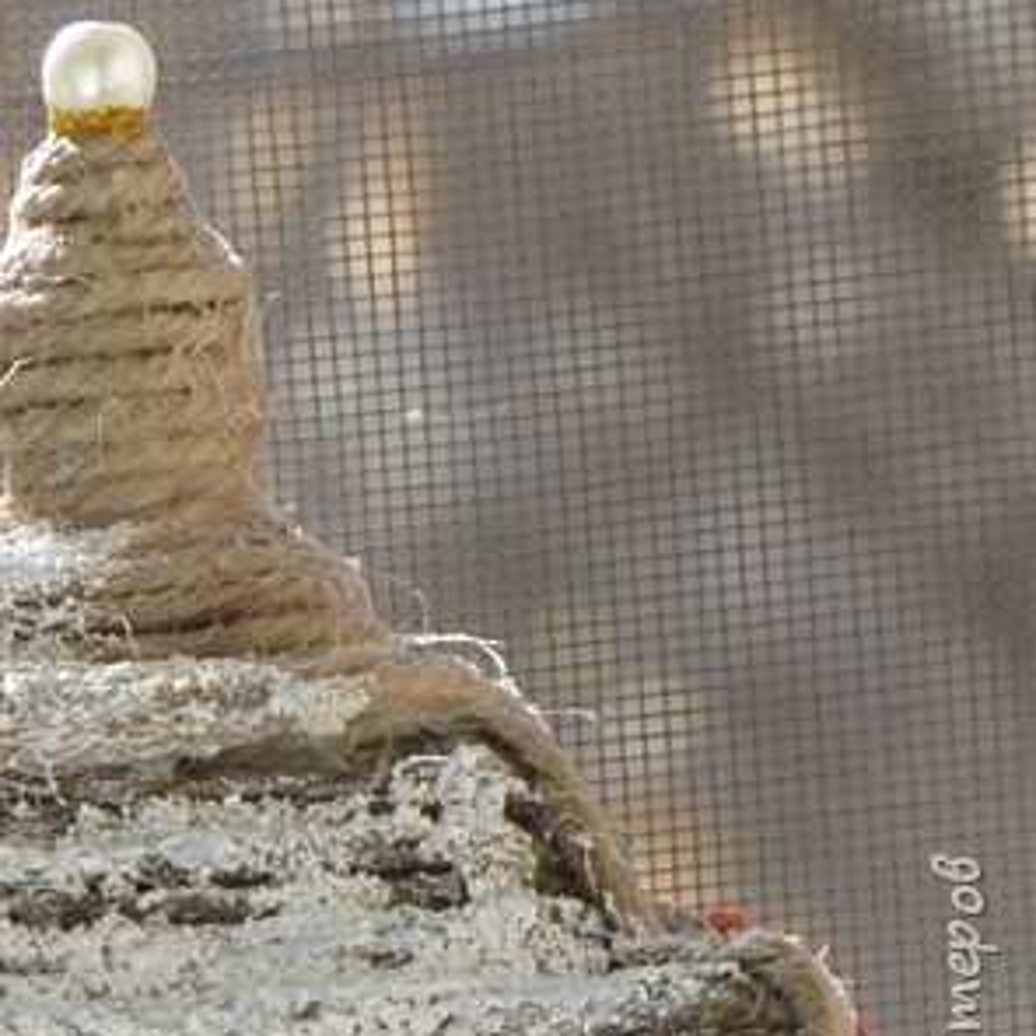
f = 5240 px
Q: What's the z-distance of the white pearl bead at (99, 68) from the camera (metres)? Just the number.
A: 0.43
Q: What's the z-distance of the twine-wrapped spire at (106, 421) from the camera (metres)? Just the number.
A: 0.43
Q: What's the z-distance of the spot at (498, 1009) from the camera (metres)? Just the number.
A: 0.40
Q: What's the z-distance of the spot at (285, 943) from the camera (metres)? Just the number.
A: 0.41
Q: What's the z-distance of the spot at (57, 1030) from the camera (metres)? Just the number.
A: 0.40
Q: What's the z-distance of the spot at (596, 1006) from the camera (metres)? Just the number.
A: 0.40
